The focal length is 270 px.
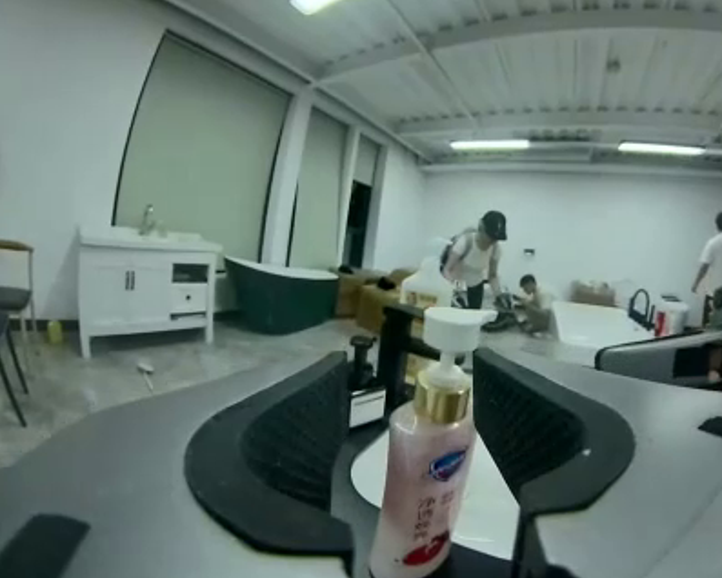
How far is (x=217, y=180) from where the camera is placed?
2.494 meters

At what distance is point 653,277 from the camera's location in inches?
115.95

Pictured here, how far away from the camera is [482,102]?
8.798ft

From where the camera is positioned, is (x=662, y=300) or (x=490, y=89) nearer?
(x=490, y=89)

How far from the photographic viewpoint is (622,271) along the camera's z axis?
325.9cm

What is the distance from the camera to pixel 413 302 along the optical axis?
0.547 meters

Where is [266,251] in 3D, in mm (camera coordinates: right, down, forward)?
(-1068, -390, 3084)

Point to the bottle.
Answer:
(421, 482)

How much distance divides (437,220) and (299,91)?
3468 millimetres

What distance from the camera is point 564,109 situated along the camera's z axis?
232.8cm

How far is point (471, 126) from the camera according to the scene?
10.282 ft

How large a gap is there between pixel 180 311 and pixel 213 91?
6.641ft

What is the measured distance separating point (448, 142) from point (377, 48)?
97.03 inches

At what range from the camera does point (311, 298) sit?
2806 millimetres

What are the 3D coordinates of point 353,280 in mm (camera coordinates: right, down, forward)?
(-84, -90, 3184)

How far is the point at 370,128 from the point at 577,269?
4.118 m

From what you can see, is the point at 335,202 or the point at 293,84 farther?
the point at 335,202
